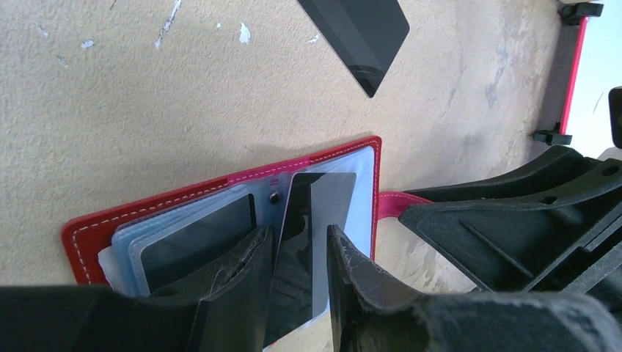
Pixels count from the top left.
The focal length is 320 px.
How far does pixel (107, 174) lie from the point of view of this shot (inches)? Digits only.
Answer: 4.1
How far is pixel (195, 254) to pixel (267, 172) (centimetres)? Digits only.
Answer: 4.6
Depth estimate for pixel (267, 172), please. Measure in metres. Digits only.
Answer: 0.145
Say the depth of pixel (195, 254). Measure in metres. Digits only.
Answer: 0.124
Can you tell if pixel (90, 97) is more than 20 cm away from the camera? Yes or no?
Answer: No.
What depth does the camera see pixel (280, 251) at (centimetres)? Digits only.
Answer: 14.8
